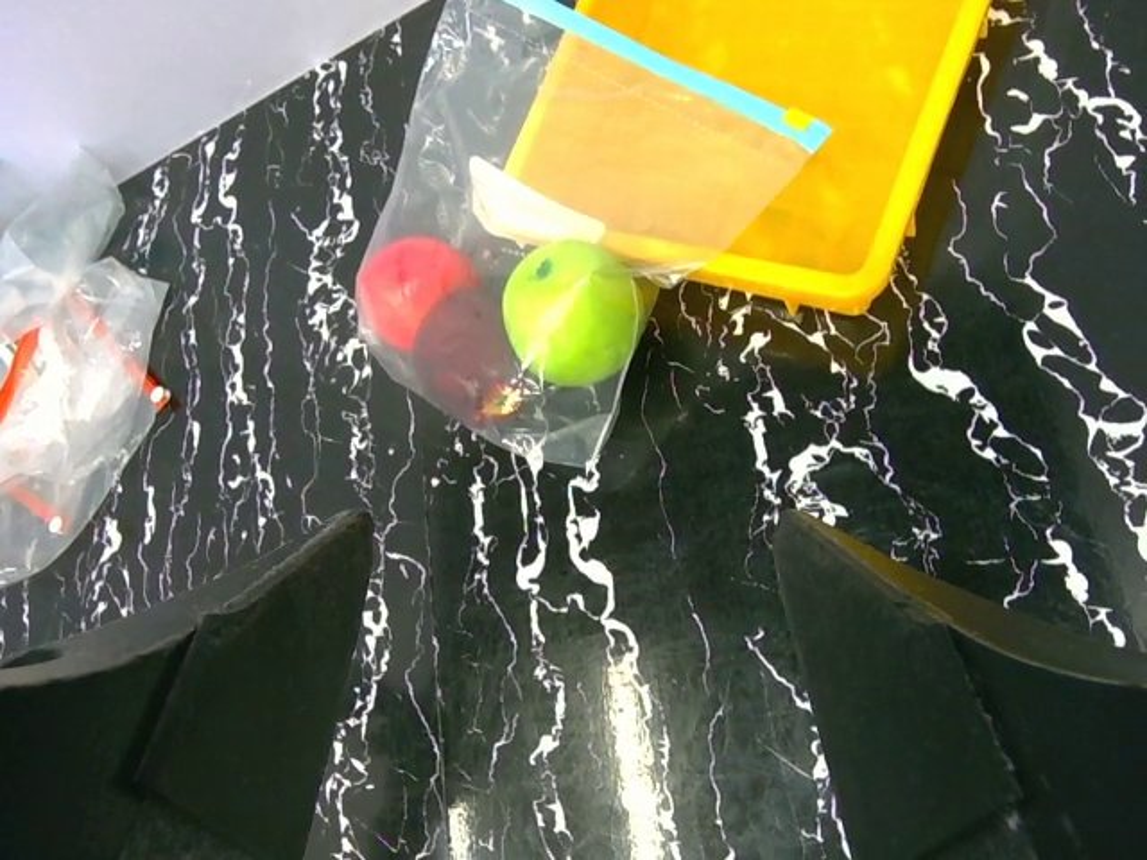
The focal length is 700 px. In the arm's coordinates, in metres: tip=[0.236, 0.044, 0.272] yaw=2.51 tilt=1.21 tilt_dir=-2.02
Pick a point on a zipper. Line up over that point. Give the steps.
Zipper: pixel (681, 76)
Spot straight below the gripper: (793, 602)
Error right in the picture ≈ -0.020 m
Error up in the picture ≈ 0.289 m
Picture right, in the arm's axes = (cos(yaw), sin(yaw)) = (cos(2.51), sin(2.51)) = (-0.807, 0.590)
Picture up, in the arm's axes = (-sin(yaw), cos(yaw)) = (-0.590, -0.807)
Move = error right × picture right + error up × picture up = -0.020 × (-0.807, 0.590) + 0.289 × (-0.590, -0.807) = (-0.154, -0.245) m
Goal = tip + move = (0.236, 0.044) + (-0.154, -0.245) = (0.082, -0.201) m
Distance to move = √((-0.154)² + (-0.245)²) = 0.289 m
Lined up to begin with (within 0.02 m)? 0.289 ≥ 0.02, so no
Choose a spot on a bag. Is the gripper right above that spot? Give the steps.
Bag: pixel (536, 217)
Spot straight below the gripper: (793, 602)
Error right in the picture ≈ -0.118 m
Error up in the picture ≈ 0.231 m
Picture right, in the arm's axes = (cos(yaw), sin(yaw)) = (cos(2.51), sin(2.51)) = (-0.807, 0.590)
Picture up, in the arm's axes = (-sin(yaw), cos(yaw)) = (-0.590, -0.807)
Move = error right × picture right + error up × picture up = -0.118 × (-0.807, 0.590) + 0.231 × (-0.590, -0.807) = (-0.041, -0.256) m
Goal = tip + move = (0.236, 0.044) + (-0.041, -0.256) = (0.195, -0.212) m
Distance to move = √((-0.041)² + (-0.256)²) = 0.259 m
Lined up (within 0.02 m)? 0.259 ≥ 0.02, so no
